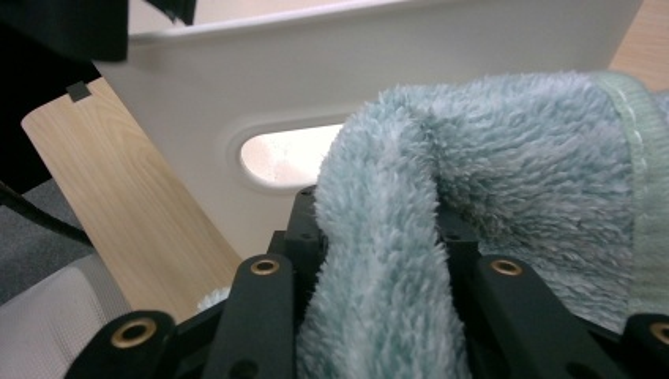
Q: what is distance of the pale blue fleece towel at (507, 196) to the camera
Answer in cm. Leave out the unit.
A: 8.1
Q: what is distance of the surface at (559, 191) to the camera
Answer in cm. Leave out the unit.
A: 7.8
Q: what is distance of the surface at (483, 318) to the camera
Answer in cm. Leave out the unit.
A: 6.4
Q: what is distance of the surface at (433, 142) to the camera
Answer in cm. Leave out the unit.
A: 7.8
Q: what is distance of the surface at (384, 188) to the camera
Answer in cm. Leave out the unit.
A: 7.1
Q: what is distance of the surface at (40, 253) to the camera
Answer in cm. Leave out the unit.
A: 103.0
Q: depth from camera for the surface at (455, 98)
Answer in cm. Leave out the unit.
A: 7.8
